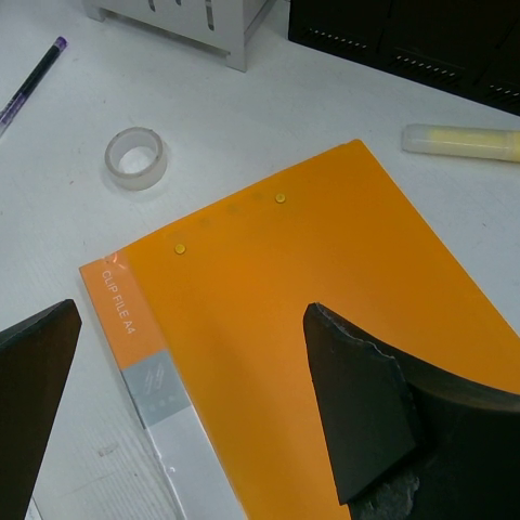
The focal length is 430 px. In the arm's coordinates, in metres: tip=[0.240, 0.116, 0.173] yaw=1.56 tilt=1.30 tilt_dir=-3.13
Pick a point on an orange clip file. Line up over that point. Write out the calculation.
Orange clip file: pixel (295, 260)
Going straight down, the gripper lands at: (217, 377)
Error right in the image ≈ 0.057 m
Error up in the image ≈ 0.084 m
Image right, in the arm's axes = (cos(yaw), sin(yaw)) = (cos(1.56), sin(1.56)) = (0.011, 1.000)
Image up, in the arm's axes = (-sin(yaw), cos(yaw)) = (-1.000, 0.011)
Move = error right · image right + error up · image up = 0.057 · (0.011, 1.000) + 0.084 · (-1.000, 0.011) = (-0.083, 0.058) m
Target = tip + move = (0.240, 0.116) + (-0.083, 0.058) = (0.157, 0.174) m
Distance to move = √((-0.083)² + 0.058²) = 0.101 m
Lined up already (within 0.02 m)? 0.101 ≥ 0.02, so no
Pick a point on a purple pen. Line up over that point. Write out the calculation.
Purple pen: pixel (22, 92)
Going straight down, the gripper lands at: (217, 377)
Error right in the image ≈ -0.188 m
Error up in the image ≈ 0.269 m
Image right, in the arm's axes = (cos(yaw), sin(yaw)) = (cos(1.56), sin(1.56)) = (0.011, 1.000)
Image up, in the arm's axes = (-sin(yaw), cos(yaw)) = (-1.000, 0.011)
Move = error right · image right + error up · image up = -0.188 · (0.011, 1.000) + 0.269 · (-1.000, 0.011) = (-0.271, -0.185) m
Target = tip + move = (0.240, 0.116) + (-0.271, -0.185) = (-0.031, -0.069) m
Distance to move = √((-0.271)² + (-0.185)²) = 0.328 m
Lined up already (within 0.02 m)? 0.328 ≥ 0.02, so no
